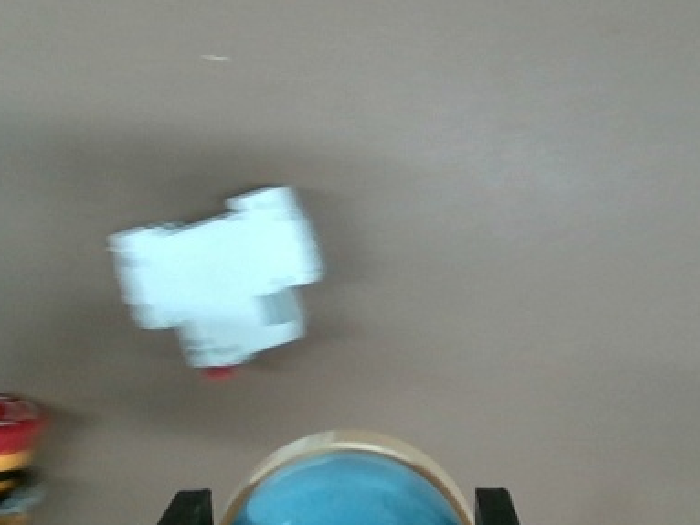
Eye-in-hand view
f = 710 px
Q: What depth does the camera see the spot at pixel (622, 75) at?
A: Around 332 millimeters
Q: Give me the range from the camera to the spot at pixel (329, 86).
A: Around 332 millimeters
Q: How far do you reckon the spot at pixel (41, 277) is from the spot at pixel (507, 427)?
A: Around 238 millimeters
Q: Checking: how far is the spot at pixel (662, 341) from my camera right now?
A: Around 348 millimeters
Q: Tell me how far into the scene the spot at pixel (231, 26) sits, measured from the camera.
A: Around 327 millimeters
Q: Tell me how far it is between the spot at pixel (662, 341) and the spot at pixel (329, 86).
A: Around 207 millimeters
